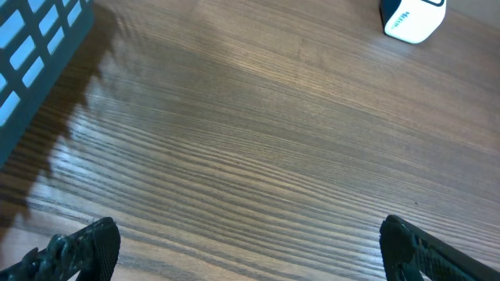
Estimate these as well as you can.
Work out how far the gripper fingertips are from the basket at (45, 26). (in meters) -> 0.224
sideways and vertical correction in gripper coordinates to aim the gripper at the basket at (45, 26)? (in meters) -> left: 0.159, then up: 0.067
